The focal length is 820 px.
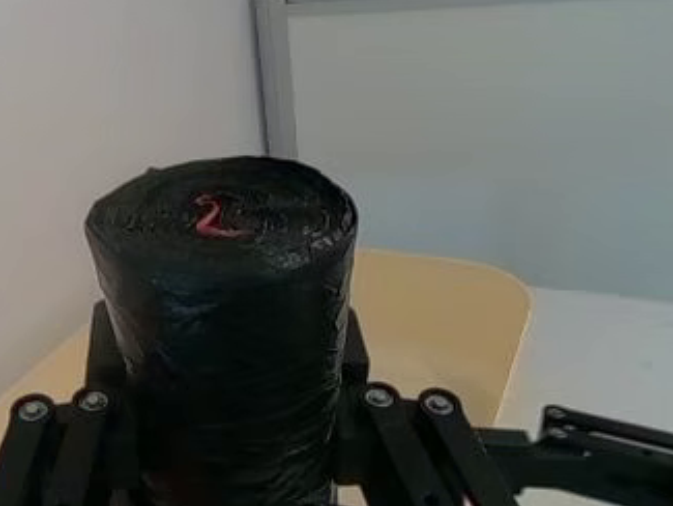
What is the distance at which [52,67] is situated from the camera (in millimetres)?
493

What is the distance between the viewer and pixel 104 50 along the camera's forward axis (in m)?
0.538

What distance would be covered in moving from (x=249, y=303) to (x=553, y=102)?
620 millimetres

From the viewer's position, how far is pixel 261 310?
13.5 centimetres

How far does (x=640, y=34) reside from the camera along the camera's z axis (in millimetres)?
672

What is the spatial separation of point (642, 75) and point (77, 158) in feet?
1.467

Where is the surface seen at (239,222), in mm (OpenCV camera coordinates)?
(-17, -5, 141)

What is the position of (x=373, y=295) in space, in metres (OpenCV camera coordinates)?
(0.026, 0.031, 0.608)

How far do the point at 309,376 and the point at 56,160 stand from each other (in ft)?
1.357

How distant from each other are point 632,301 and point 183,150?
1.329 ft

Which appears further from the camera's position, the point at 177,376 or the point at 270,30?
the point at 270,30

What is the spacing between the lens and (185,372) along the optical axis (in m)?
0.140

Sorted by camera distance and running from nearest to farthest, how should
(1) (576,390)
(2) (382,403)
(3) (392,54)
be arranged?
(2) (382,403)
(1) (576,390)
(3) (392,54)

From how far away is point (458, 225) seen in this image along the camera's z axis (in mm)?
769

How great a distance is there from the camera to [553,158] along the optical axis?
28.56 inches

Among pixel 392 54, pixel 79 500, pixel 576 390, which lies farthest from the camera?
pixel 392 54

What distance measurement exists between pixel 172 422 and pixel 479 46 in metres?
0.613

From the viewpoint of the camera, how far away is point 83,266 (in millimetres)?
556

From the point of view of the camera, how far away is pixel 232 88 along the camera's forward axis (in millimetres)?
723

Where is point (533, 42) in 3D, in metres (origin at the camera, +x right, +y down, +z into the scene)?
(0.158, -0.171, 0.694)

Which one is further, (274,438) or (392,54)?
(392,54)

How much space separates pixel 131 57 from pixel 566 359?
1.289 ft

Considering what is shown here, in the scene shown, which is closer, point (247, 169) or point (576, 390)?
point (247, 169)
